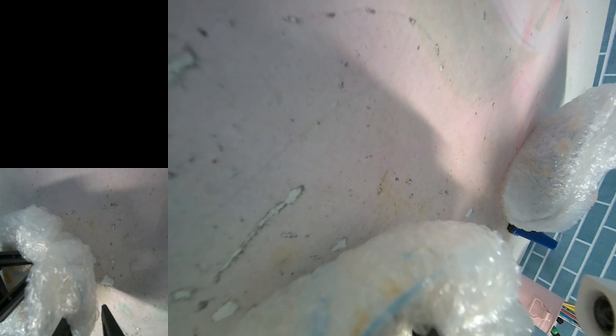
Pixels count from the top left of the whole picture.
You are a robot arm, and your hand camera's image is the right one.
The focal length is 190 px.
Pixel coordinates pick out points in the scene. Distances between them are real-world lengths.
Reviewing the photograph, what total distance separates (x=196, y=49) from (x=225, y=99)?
1.2cm

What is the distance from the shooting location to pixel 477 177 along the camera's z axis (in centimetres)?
18.2

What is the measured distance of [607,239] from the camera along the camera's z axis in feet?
1.678

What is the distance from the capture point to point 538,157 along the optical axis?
0.205m

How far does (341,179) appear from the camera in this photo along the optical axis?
0.291 ft

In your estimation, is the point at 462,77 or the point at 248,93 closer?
the point at 248,93

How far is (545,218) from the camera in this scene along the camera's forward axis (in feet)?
0.681

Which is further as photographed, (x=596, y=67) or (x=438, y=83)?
(x=596, y=67)

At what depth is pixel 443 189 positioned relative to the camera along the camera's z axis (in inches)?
5.77

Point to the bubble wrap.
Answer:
(426, 276)

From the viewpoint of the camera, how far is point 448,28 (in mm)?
104

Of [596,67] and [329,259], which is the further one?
[596,67]

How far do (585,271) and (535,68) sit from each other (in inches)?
25.73

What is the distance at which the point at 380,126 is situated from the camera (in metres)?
0.094

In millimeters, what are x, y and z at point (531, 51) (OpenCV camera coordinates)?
(130, -101, 175)

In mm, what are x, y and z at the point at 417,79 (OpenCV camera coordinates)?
(13, -43, 100)

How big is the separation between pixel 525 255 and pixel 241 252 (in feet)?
2.599

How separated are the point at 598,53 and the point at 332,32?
0.578 metres
